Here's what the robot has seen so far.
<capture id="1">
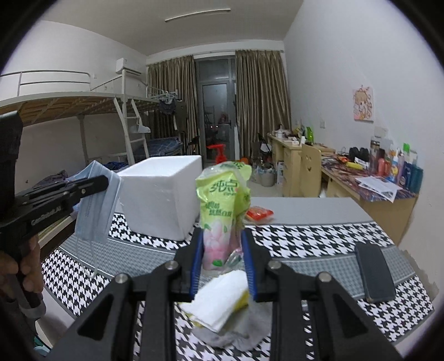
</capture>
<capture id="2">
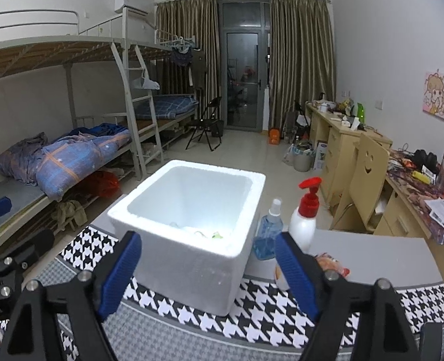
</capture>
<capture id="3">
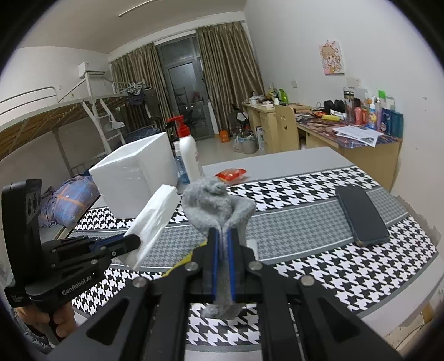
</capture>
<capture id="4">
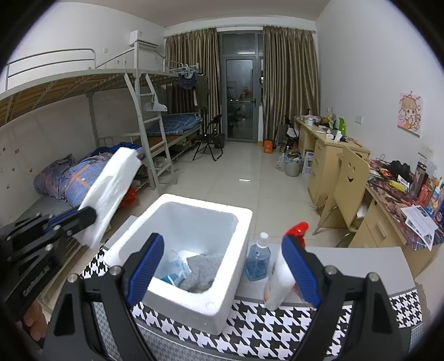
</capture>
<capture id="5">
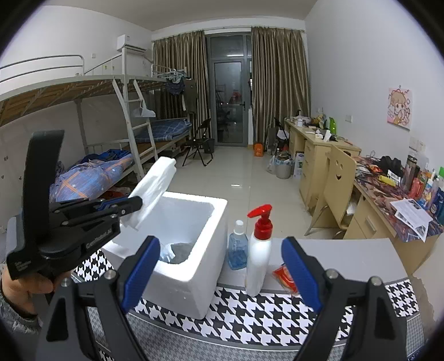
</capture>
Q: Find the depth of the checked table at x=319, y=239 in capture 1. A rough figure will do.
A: 0.34 meters.
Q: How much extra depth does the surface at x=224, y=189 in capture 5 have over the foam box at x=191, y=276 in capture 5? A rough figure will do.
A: 2.01 meters.
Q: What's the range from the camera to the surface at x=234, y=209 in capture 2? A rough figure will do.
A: 0.35 meters.
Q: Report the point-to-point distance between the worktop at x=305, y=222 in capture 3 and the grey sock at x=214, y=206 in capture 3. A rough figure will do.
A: 0.22 meters.
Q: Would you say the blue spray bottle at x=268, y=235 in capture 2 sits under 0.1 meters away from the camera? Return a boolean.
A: False
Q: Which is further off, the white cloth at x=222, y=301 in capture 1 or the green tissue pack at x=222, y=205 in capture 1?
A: The white cloth.
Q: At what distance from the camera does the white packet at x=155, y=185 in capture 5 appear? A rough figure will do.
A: 0.22 meters.
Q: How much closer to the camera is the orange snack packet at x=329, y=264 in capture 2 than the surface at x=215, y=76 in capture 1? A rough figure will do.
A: 3.01 meters.
